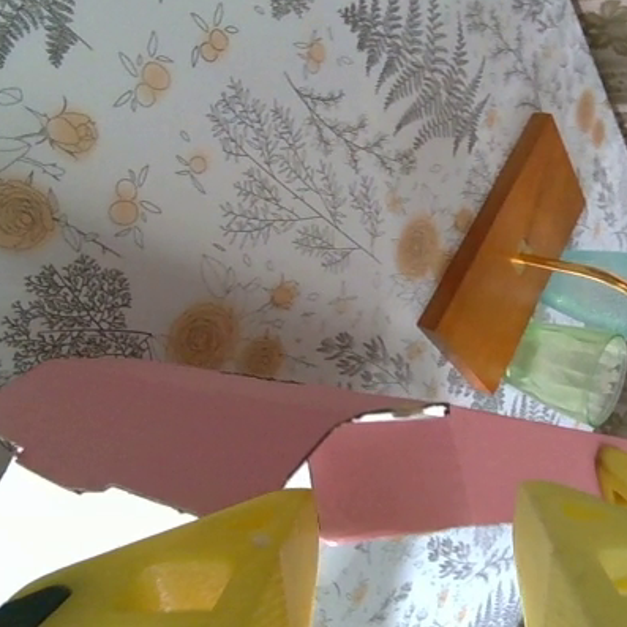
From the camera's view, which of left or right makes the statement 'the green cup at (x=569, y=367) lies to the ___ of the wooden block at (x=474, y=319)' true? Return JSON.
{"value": "right"}
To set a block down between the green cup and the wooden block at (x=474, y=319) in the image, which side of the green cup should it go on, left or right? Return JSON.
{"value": "left"}
